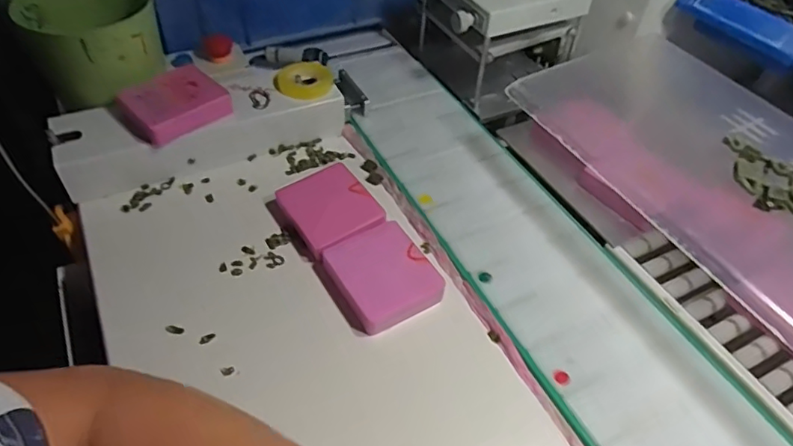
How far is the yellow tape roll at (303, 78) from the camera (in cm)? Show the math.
Edges: (273, 80), (334, 80)
True size ~ 6.0 cm
Size in the image = 334 - 273 = 61 px
Focal length ~ 560 px
Distance = focal length * true size / size in the image = 560 * 6.0 / 61 = 55.1 cm
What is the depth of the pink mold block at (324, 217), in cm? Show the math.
Edges: (293, 226), (364, 187)
True size ~ 7.0 cm
Size in the image = sqrt((364 - 293)**2 + (226 - 187)**2) = 81 px
Distance = focal length * true size / size in the image = 560 * 7.0 / 81 = 48.4 cm
